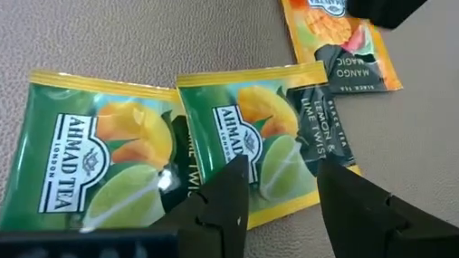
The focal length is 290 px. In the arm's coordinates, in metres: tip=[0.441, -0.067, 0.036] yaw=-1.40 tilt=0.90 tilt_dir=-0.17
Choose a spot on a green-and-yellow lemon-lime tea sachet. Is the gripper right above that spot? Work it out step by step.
Green-and-yellow lemon-lime tea sachet: at (261, 111)
Where the gripper would land: (269, 180)
Gap right in the picture ≈ -0.006 m
Gap up in the picture ≈ 0.030 m
Picture right, in the arm's axes = (cos(yaw), sin(yaw)) = (cos(-1.40), sin(-1.40)) = (0.170, -0.985)
Picture up, in the arm's axes = (-sin(yaw), cos(yaw)) = (0.985, 0.170)
Move = gap right · picture right + gap up · picture up = -0.006 · (0.170, -0.985) + 0.030 · (0.985, 0.170) = (0.029, 0.011) m
Target = tip + move = (0.441, -0.067) + (0.029, 0.011) = (0.470, -0.056) m
Length of the move = √(0.029² + 0.011²) = 0.031 m
Lined up (within 0.02 m)? 0.031 ≥ 0.02, so no
